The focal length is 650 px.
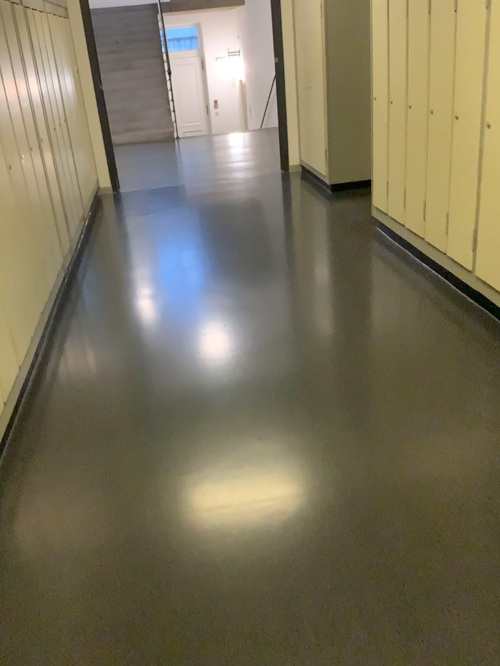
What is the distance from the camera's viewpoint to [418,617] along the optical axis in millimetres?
1755

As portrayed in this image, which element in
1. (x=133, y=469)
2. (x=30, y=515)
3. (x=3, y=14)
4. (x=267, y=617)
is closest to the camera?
(x=267, y=617)

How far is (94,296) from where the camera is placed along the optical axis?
13.8 feet

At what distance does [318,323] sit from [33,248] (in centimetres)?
158

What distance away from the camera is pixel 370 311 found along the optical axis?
3623 mm

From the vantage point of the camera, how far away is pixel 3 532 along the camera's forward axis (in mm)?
2195

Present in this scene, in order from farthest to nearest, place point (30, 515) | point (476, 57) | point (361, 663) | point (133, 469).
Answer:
point (476, 57) → point (133, 469) → point (30, 515) → point (361, 663)

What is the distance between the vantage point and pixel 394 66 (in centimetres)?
412

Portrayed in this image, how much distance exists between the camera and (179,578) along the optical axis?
6.40ft

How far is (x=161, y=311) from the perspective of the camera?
12.7ft

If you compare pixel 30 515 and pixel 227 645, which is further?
pixel 30 515

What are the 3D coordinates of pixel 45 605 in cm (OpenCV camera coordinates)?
(-60, 80, 190)

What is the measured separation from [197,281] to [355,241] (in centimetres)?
131

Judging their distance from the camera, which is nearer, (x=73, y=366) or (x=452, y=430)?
(x=452, y=430)

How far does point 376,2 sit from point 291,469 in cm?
329

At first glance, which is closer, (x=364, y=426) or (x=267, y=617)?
(x=267, y=617)

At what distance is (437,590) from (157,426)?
1323mm

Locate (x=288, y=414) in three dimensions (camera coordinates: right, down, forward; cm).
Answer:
(16, 35, 275)

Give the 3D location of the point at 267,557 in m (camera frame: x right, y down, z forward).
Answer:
(0.05, 0.69, 2.00)

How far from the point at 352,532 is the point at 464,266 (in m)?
2.01

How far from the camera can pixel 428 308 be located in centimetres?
360

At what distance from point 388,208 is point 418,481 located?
9.34 ft

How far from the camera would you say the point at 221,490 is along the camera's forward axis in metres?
2.32
